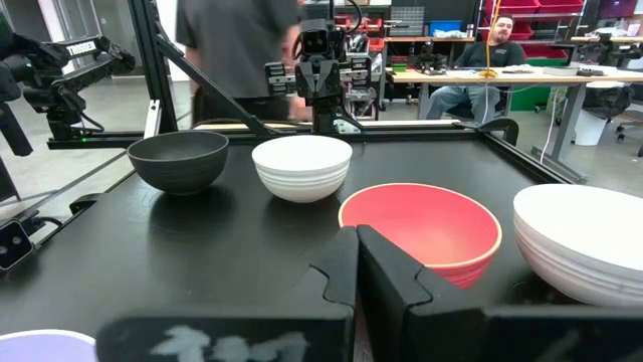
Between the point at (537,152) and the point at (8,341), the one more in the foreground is the point at (8,341).
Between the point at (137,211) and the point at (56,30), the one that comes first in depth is the point at (137,211).
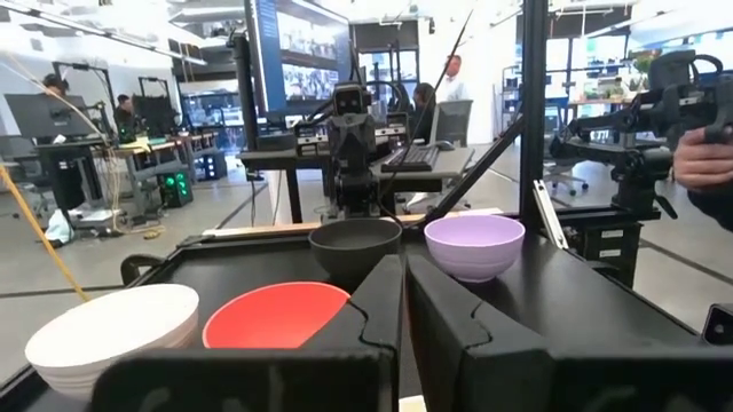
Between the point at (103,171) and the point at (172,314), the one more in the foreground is the point at (172,314).
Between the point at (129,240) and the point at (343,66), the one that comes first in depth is the point at (343,66).
